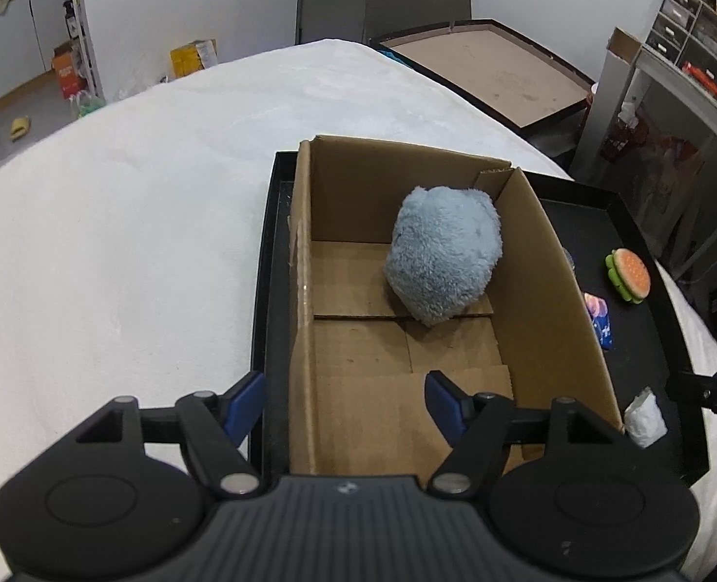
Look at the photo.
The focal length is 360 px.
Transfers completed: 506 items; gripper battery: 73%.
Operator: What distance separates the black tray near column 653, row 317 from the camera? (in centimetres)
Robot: approximately 31 cm
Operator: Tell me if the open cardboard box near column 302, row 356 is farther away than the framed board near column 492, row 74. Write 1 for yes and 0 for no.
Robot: 0
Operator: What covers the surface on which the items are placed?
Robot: The surface is covered with a white cloth.
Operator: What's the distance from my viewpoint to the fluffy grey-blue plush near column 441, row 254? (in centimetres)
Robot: approximately 20 cm
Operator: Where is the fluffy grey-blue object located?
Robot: The fluffy grey-blue object is inside the open cardboard box.
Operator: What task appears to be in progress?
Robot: Sorting or moving soft objects
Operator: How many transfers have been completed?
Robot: A total of 506 items have been transferred.
